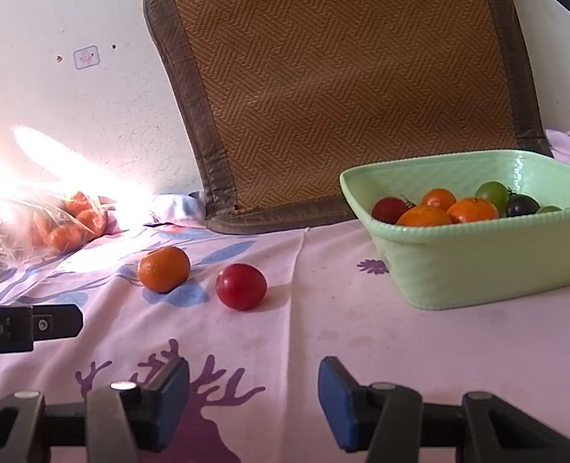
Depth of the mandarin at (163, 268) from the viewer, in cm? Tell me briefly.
About 29.9cm from the camera.
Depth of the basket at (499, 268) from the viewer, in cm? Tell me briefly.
About 21.0cm from the camera.
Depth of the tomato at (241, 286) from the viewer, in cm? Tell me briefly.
About 25.8cm from the camera.
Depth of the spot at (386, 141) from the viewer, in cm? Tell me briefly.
About 45.4cm from the camera.
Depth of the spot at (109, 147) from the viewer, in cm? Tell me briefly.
About 50.0cm from the camera.
